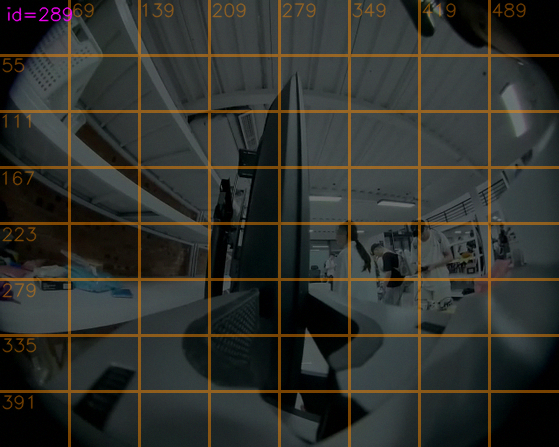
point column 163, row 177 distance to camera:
0.89m
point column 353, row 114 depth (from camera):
1.21m
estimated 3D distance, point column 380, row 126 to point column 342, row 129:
0.53m
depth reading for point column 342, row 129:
1.44m
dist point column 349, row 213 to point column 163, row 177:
4.66m
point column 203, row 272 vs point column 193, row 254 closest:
Point column 193, row 254
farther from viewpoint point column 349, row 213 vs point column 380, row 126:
Point column 349, row 213
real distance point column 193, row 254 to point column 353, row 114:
2.62m
